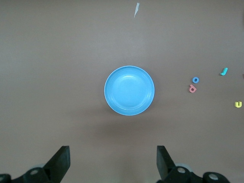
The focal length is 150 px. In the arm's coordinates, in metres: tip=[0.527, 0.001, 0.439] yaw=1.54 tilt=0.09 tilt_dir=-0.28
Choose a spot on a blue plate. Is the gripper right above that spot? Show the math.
Blue plate: at (129, 90)
Where the gripper would land: (123, 89)
Offset right in the picture ≈ 0.026 m
Offset up in the picture ≈ -0.007 m
Picture right, in the arm's axes = (cos(yaw), sin(yaw)) = (cos(1.54), sin(1.54)) = (0.031, 1.000)
Picture up, in the arm's axes = (-sin(yaw), cos(yaw)) = (-1.000, 0.031)
Move = offset right × picture right + offset up × picture up = 0.026 × (0.031, 1.000) + (-0.007) × (-1.000, 0.031) = (0.008, 0.026) m
New position = tip + move = (0.527, 0.001) + (0.008, 0.026) = (0.535, 0.027) m
Length of the move = √(0.008² + 0.026²) = 0.027 m
Lined up (within 0.02 m)? 0.027 ≥ 0.02, so no
